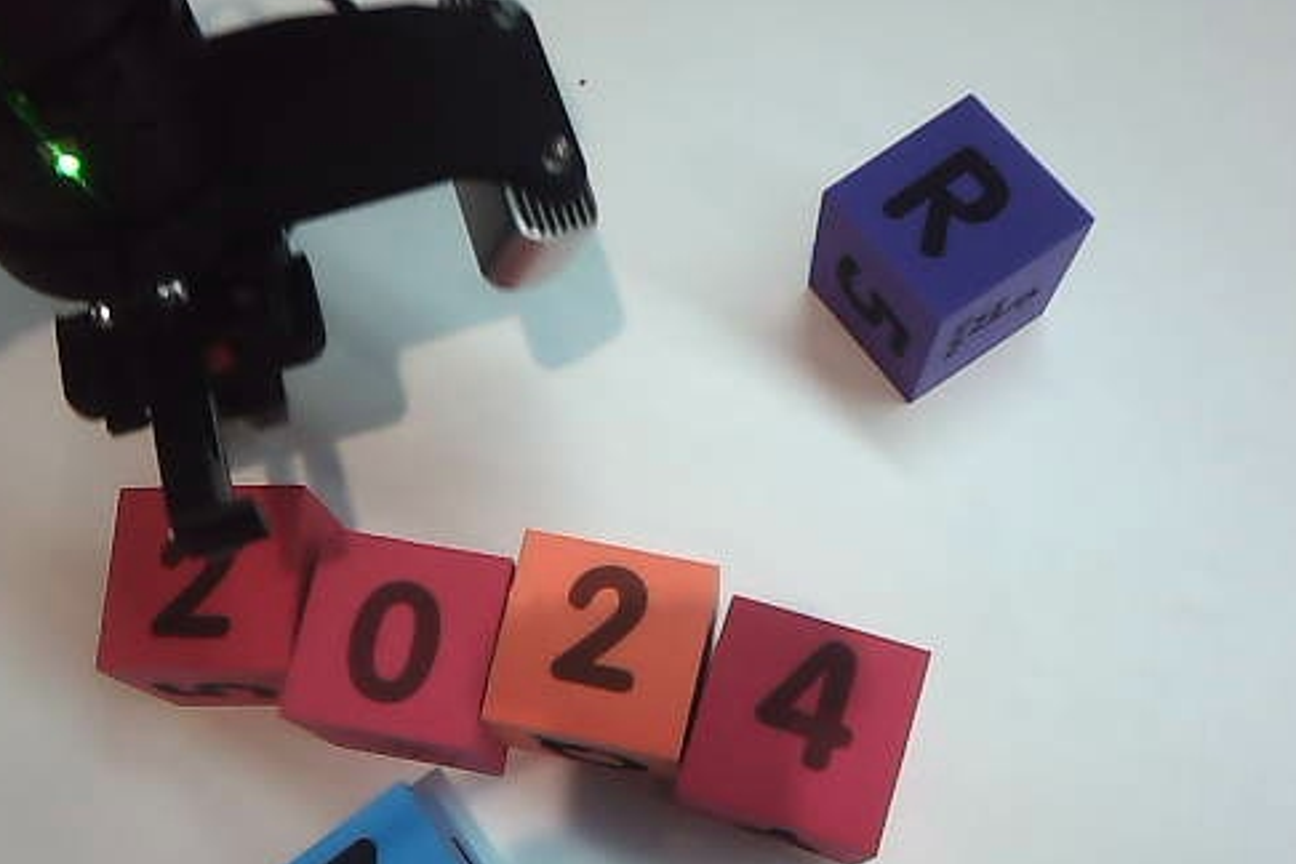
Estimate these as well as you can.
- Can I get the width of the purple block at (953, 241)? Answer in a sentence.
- In reality, the purple block at (953, 241) is 0.069 m wide.
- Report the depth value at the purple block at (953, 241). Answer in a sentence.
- The estimated depth of the purple block at (953, 241) from the camera is 0.321 m.
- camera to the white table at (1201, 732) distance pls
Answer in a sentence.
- The white table at (1201, 732) has a depth from the camera of 0.329 m.
